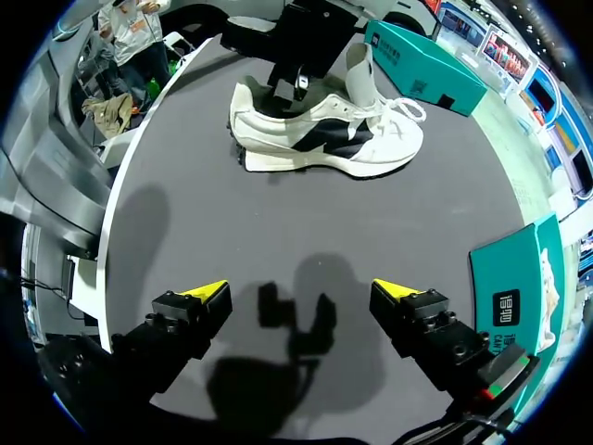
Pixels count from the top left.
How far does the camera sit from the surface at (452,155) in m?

0.319

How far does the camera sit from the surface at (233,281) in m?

0.213

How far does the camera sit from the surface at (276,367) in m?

0.174

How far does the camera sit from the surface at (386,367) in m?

0.174

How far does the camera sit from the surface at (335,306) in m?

0.207

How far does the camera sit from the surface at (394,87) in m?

0.401

